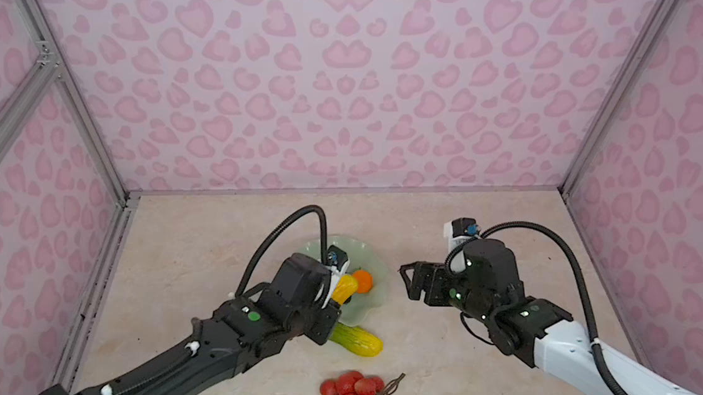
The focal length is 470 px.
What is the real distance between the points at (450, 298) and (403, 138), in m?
0.528
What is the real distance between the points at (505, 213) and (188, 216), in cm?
81.5
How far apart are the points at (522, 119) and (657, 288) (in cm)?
46.4
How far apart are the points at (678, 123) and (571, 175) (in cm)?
32.3
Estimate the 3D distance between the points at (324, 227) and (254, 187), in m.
0.623
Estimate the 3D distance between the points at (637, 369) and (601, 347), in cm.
4.1
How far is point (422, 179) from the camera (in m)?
1.256
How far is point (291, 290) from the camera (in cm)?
61.2
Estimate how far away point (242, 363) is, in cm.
56.2
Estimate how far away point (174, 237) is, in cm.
115.4
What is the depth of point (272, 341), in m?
0.581
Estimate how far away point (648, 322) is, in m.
0.992
